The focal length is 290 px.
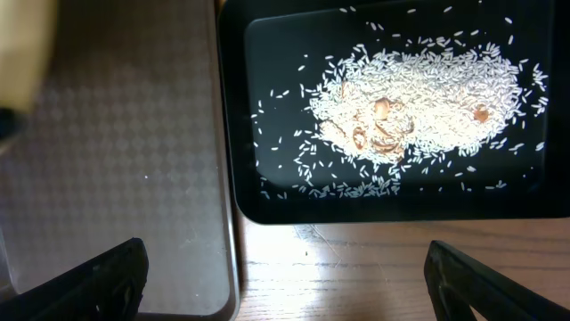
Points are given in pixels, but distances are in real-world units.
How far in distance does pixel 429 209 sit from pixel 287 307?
0.573ft

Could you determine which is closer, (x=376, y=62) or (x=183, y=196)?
(x=376, y=62)

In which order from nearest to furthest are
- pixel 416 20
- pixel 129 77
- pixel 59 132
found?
pixel 416 20, pixel 129 77, pixel 59 132

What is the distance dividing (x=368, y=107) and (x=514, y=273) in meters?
0.205

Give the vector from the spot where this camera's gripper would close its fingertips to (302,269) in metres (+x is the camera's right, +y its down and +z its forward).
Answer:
(0.021, 0.077, 0.198)

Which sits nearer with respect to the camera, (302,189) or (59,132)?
(302,189)

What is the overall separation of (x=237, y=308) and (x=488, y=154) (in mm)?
284

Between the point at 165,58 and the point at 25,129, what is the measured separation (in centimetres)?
18.0

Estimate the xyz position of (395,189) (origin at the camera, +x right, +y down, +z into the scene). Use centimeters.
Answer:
(10.4, 2.8, 26.4)

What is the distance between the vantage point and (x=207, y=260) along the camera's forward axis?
0.302 metres

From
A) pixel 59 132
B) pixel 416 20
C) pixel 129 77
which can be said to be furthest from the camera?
pixel 59 132

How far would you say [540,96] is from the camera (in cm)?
23.4

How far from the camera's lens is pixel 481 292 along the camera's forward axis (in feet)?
0.214

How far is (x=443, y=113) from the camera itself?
245mm

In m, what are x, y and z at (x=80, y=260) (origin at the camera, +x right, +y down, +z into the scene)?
(-0.230, 0.116, 0.326)

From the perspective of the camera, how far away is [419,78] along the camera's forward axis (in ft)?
0.800

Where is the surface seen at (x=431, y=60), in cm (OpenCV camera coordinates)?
(12.5, -8.3, 24.0)

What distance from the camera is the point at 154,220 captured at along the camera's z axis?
0.303 m

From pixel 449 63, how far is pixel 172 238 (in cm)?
31.0

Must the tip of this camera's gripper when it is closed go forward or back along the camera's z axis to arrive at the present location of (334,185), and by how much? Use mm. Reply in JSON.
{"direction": "forward", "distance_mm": 176}

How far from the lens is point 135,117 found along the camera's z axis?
287mm

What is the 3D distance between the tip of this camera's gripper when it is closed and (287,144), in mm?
183

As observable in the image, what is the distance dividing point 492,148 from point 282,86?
189 mm

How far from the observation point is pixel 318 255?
28.8 centimetres

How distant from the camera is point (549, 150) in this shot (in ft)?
0.784

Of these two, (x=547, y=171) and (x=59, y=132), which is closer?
(x=547, y=171)

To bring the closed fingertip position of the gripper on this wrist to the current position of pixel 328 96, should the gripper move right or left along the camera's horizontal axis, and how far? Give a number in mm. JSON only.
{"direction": "right", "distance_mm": 41}
